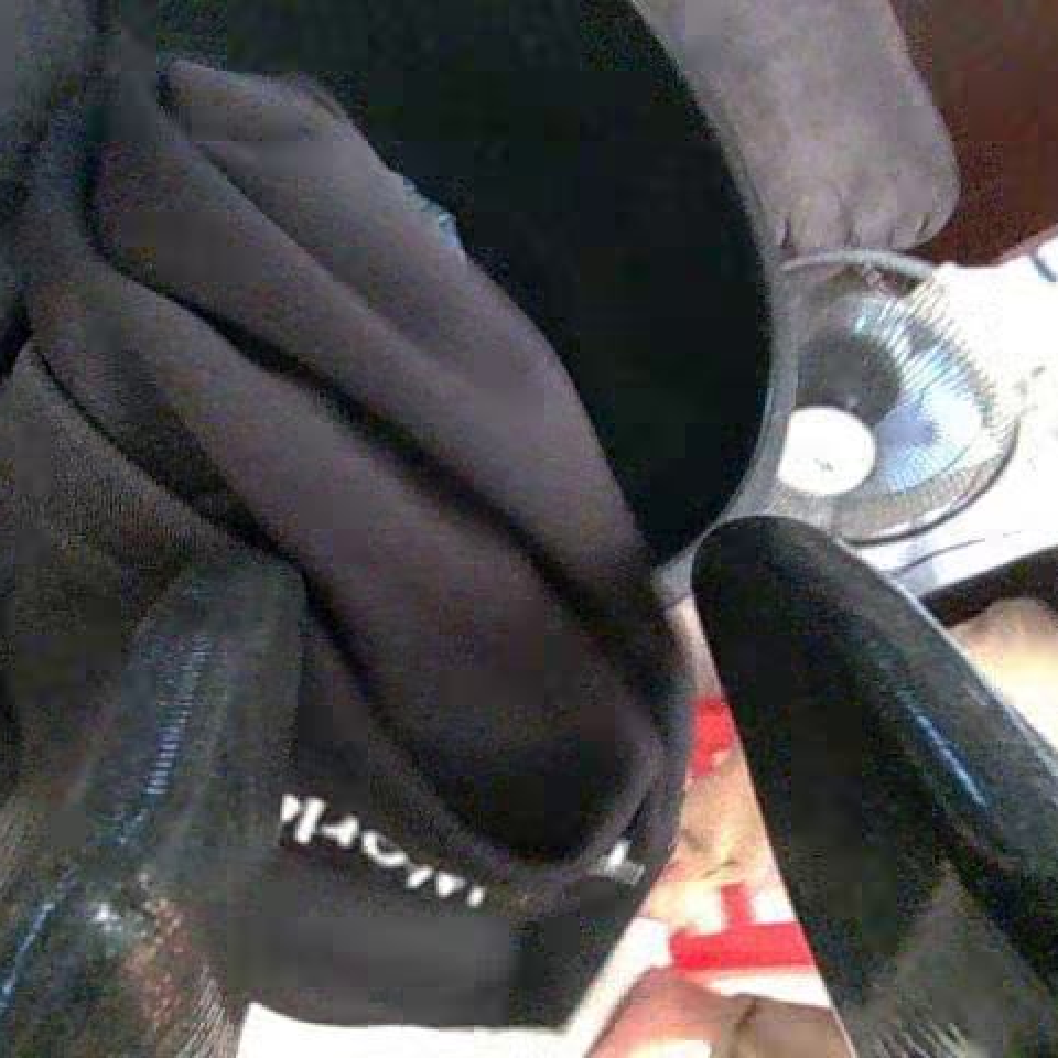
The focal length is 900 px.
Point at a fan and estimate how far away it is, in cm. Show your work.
Position in the image: (902, 430)
Edges: (882, 540), (922, 283)
Size in the image = √((922 - 882)² + (540 - 283)²) = 260 px
Real size ≈ 25.3 cm
Depth = focal length × real size / size in the image = 900 × 25.3 / 260 = 87.6 cm
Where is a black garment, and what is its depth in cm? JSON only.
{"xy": [102, 325], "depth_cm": 11.4}
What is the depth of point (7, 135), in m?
0.144
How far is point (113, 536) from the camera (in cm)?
11.3
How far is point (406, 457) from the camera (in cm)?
11.0
